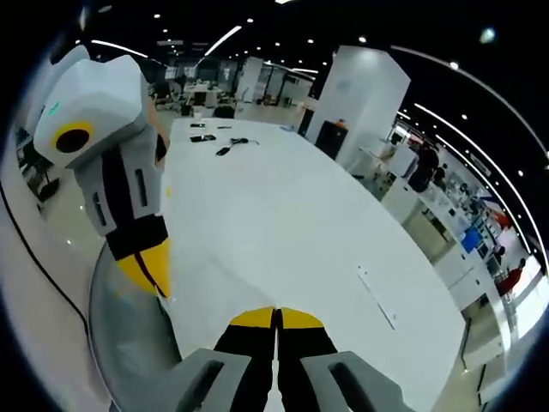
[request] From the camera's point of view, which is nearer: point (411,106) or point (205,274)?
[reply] Point (205,274)
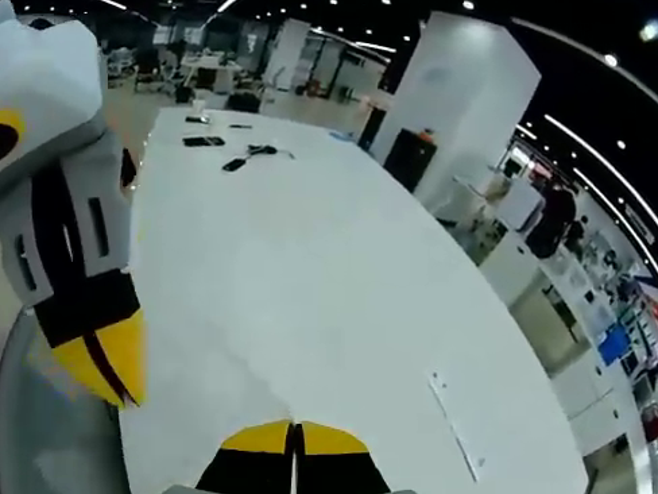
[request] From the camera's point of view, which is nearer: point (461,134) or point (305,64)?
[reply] Point (461,134)
